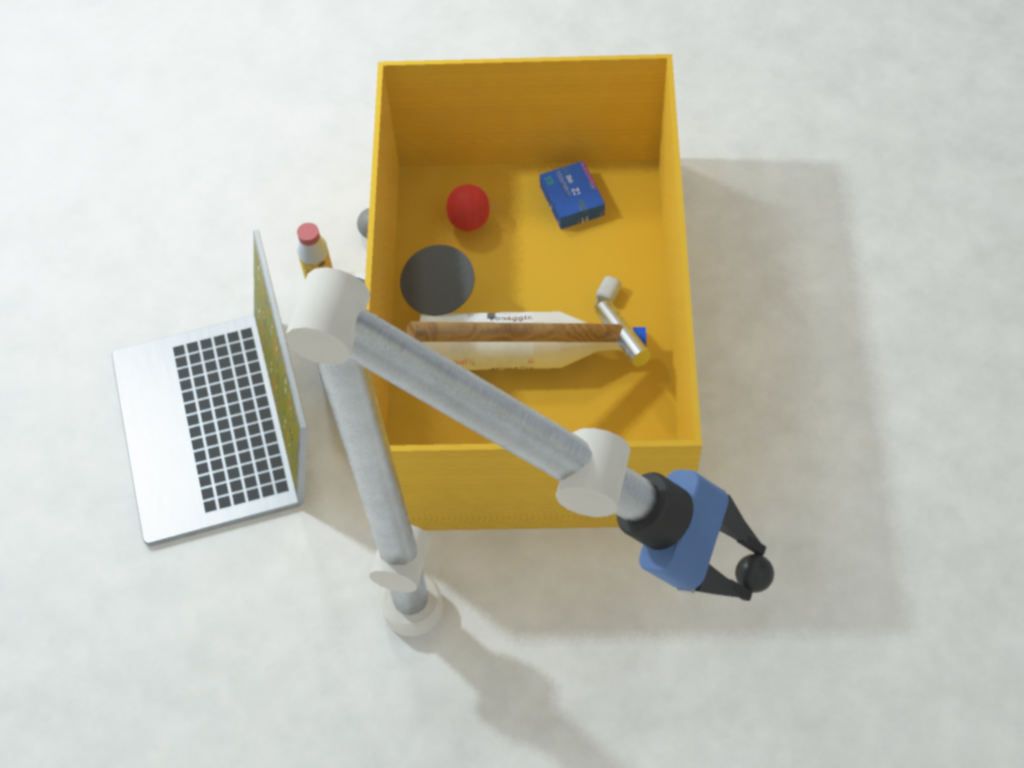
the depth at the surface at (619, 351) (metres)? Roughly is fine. 2.0 m.
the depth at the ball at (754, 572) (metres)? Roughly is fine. 1.5 m.
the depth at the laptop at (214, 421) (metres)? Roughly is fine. 2.0 m.
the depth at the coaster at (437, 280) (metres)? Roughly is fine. 2.0 m.
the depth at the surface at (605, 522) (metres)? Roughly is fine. 1.9 m.
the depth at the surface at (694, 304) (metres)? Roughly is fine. 2.0 m.
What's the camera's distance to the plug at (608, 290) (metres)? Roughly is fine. 2.0 m.
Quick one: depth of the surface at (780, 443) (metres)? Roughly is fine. 1.9 m.
